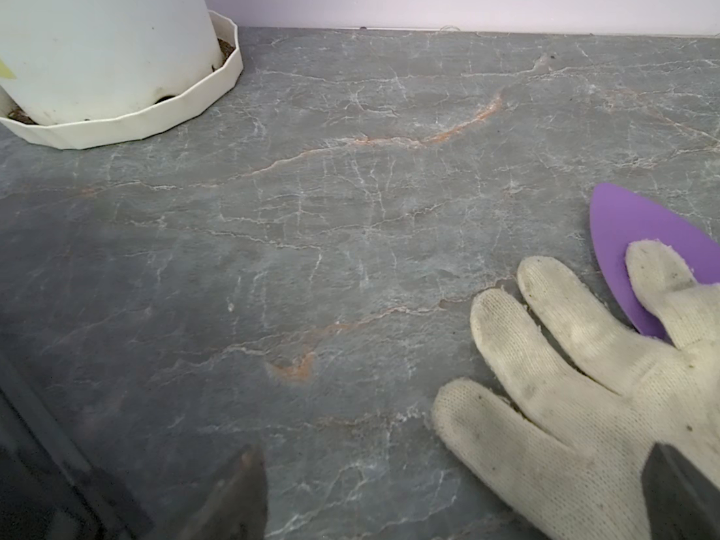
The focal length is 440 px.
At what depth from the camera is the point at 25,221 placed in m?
0.295

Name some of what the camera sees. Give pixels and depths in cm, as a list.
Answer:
- white work glove [602,386]: 16.2 cm
- purple-and-pink trowel [622,220]: 20.4 cm
- white potted plant [46,12]: 25.6 cm

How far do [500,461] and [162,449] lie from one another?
13.0cm

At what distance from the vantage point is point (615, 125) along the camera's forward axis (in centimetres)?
26.5

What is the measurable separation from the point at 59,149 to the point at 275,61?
159mm

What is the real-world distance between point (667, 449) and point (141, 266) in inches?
9.78

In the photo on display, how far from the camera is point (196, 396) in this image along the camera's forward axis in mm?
206

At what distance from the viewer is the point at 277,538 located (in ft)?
0.552

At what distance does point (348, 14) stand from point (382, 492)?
0.388 m

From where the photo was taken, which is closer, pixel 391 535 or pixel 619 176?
pixel 391 535

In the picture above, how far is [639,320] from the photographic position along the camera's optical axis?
175 millimetres

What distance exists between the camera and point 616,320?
7.00 inches

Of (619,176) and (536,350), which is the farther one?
(619,176)

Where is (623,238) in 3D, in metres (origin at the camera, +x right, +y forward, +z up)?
(0.133, 0.198, 0.014)

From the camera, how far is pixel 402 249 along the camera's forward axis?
233mm

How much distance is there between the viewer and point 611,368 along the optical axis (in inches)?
6.40

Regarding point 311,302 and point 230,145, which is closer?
point 311,302

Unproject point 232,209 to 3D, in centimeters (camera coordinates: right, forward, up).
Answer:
(-7.1, 27.4, 3.4)
